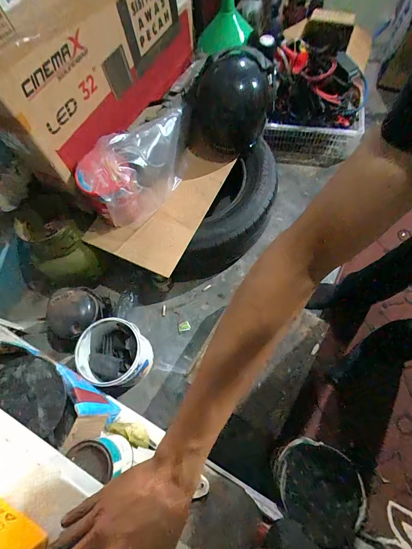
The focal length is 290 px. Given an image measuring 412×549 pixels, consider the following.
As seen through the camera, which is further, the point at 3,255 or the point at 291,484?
the point at 3,255

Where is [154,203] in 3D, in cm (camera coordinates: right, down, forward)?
(-16.3, -22.6, 91.6)

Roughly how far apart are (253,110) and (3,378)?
1.153 m

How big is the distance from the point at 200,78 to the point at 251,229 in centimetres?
55.9

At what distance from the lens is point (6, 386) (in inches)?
22.08

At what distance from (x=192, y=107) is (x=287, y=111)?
476mm

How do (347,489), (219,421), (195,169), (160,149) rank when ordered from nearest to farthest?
(219,421) < (347,489) < (160,149) < (195,169)

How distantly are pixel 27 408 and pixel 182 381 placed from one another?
47.4cm

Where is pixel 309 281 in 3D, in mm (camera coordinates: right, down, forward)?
(101, 7, 281)

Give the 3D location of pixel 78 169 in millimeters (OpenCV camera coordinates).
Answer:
(-327, -269, 735)

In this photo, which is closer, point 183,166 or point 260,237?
point 183,166

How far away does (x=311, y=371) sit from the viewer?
0.950 m

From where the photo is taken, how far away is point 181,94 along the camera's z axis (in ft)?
3.213

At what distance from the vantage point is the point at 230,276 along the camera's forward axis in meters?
1.084

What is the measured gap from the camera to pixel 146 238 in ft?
2.885

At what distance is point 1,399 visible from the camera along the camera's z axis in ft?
1.812

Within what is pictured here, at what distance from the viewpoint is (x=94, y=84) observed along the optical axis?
0.791m

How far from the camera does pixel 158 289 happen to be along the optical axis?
103.3 cm

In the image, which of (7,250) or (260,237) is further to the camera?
(260,237)

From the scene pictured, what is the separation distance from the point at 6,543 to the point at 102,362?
606 millimetres

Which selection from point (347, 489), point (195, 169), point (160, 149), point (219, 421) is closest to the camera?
point (219, 421)

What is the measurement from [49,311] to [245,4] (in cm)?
169.8

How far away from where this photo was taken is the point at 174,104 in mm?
935
